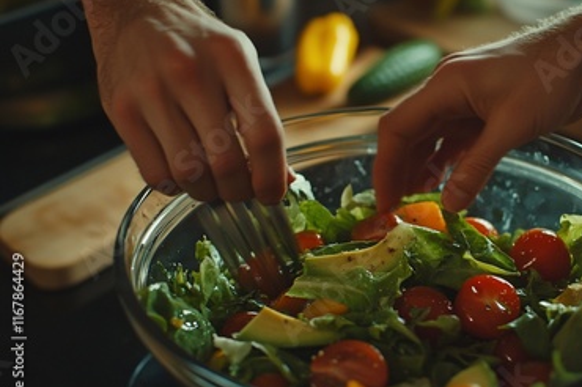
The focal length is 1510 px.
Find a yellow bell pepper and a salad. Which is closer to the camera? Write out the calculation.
Yellow bell pepper: at (324, 52), depth ≈ 121.0 cm
Salad: at (408, 305), depth ≈ 79.7 cm
Comparison: 79.7 < 121.0
Answer: salad
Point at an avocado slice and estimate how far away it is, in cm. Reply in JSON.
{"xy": [359, 272], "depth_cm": 80.3}
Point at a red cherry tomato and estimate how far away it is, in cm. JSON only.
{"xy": [346, 368], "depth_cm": 73.4}
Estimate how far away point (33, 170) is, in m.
1.104
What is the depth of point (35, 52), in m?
1.094
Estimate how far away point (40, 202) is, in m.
1.041
